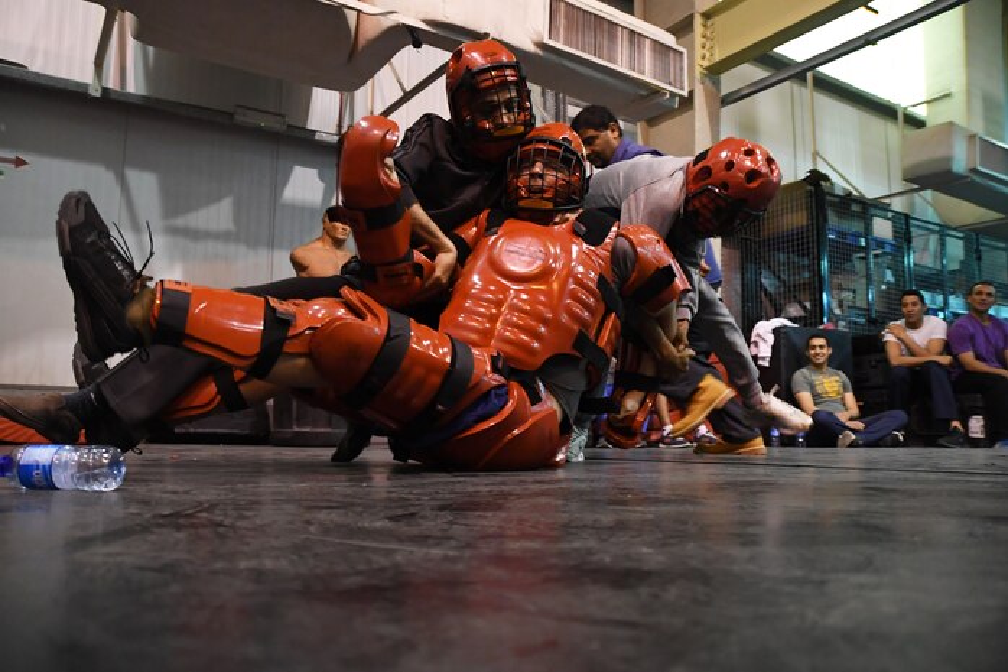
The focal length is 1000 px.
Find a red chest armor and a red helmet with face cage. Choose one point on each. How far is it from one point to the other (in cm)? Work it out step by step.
Red chest armor: at (533, 294), depth: about 241.0 cm
Red helmet with face cage: at (488, 98), depth: about 264.3 cm
Gap in the image plane: about 53.6 cm
Depth gap = 264.3 - 241.0 = 23.3 cm
Straight-line distance = sqrt(gap in the image plane^2 + depth gap^2) = sqrt(53.6^2 + 23.3^2) = 58.4 cm
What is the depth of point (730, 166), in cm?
291.8
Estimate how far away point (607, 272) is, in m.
2.581
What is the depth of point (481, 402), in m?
2.161
